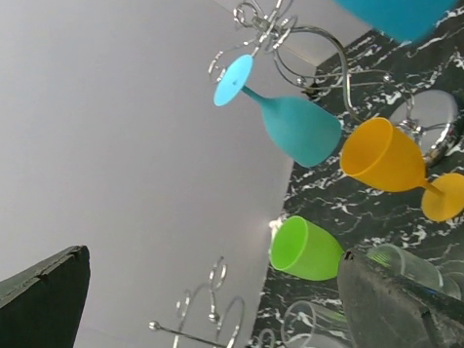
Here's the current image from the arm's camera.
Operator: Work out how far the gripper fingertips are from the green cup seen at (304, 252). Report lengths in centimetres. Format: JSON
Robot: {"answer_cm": 43.8}
